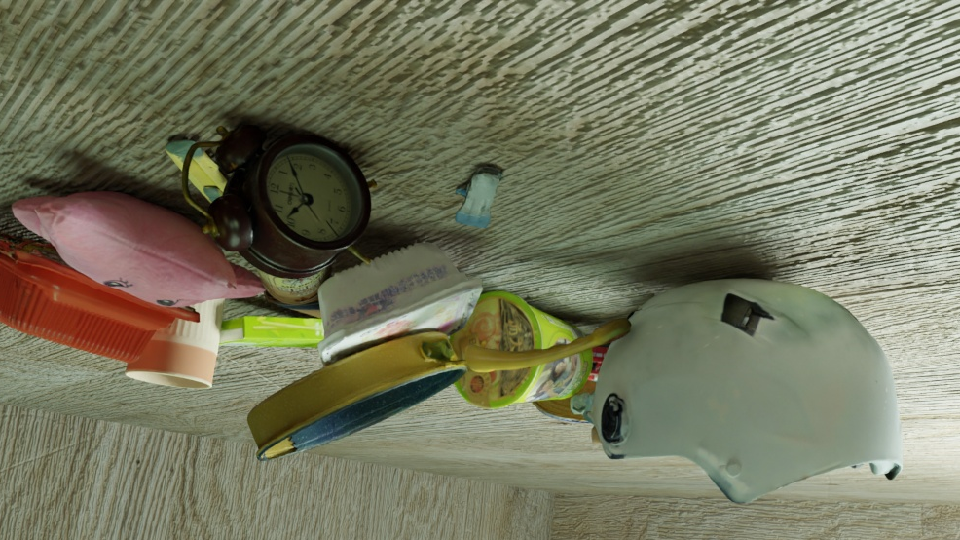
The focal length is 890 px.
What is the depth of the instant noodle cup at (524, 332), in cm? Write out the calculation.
Edge pixels: (459, 379), (588, 378)
Actual size ≈ 12.8 cm
Size in the image = √((588 − 459)² + (379 − 378)²) = 129 px
Distance from the camera = focal length × actual size ÷ size in the image = 890 × 12.8 ÷ 129 = 88.3 cm
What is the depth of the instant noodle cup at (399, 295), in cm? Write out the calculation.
Edge pixels: (321, 318), (479, 280)
Actual size ≈ 13.8 cm
Size in the image = √((479 − 321)² + (318 − 280)²) = 163 px
Distance from the camera = focal length × actual size ÷ size in the image = 890 × 13.8 ÷ 163 = 75.3 cm
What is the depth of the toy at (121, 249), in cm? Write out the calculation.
Edge pixels: (19, 199), (257, 295)
Actual size ≈ 19.8 cm
Size in the image = √((257 − 19)² + (295 − 199)²) = 257 px
Distance from the camera = focal length × actual size ÷ size in the image = 890 × 19.8 ÷ 257 = 68.6 cm
